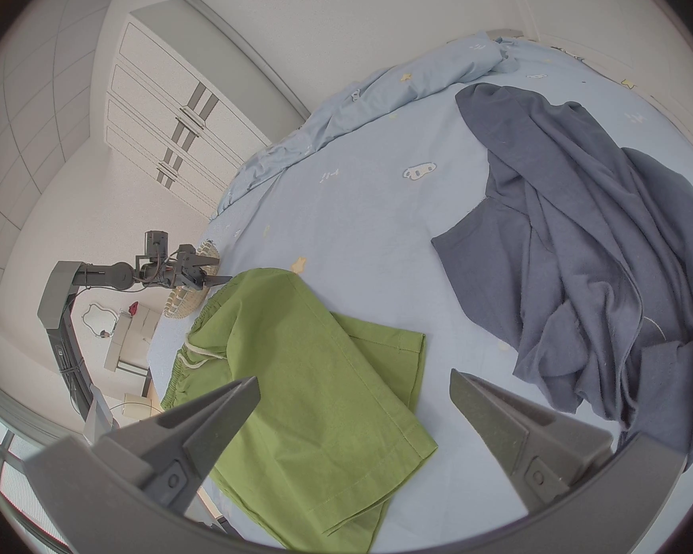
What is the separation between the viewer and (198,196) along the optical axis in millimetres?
1807

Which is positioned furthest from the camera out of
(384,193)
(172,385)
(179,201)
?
(179,201)

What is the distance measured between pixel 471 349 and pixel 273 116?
5.552 feet

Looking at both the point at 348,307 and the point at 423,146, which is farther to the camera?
the point at 423,146

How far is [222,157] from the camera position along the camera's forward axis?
4.371 ft

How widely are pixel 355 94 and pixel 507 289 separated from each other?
720mm

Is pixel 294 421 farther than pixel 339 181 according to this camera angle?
No

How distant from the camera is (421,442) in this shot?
11.4 centimetres

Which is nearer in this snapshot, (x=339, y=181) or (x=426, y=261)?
(x=426, y=261)

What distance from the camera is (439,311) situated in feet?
0.56

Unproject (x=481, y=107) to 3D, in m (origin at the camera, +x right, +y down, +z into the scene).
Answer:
(0.216, -0.271, 0.232)

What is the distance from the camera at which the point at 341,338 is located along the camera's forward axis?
0.20 m

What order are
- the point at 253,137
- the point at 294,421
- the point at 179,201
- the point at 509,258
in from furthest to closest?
the point at 179,201 > the point at 253,137 > the point at 294,421 > the point at 509,258

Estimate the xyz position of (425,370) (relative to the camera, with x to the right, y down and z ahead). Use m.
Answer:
(0.064, 0.076, 0.153)

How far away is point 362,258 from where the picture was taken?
25.6cm

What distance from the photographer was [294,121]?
1.35 metres

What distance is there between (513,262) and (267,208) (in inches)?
23.72

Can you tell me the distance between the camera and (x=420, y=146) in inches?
12.00

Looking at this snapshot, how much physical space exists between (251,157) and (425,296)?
5.021 ft

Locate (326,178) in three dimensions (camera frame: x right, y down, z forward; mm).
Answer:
(-45, -222, 438)

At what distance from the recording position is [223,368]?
0.969ft

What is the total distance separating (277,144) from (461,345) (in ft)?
3.39
